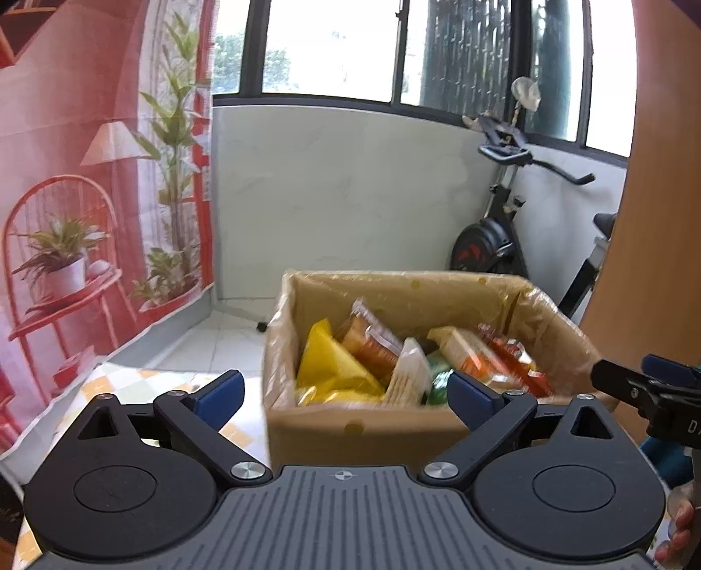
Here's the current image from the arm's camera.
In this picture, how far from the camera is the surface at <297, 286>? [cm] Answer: 33.2 cm.
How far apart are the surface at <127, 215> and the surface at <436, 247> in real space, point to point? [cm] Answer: 149.3 cm.
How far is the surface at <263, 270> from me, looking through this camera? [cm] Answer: 164.0 cm.
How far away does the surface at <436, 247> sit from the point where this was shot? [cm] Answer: 175.1 cm.
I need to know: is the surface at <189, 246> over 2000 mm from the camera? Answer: Nope.
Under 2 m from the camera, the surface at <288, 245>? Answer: Yep.
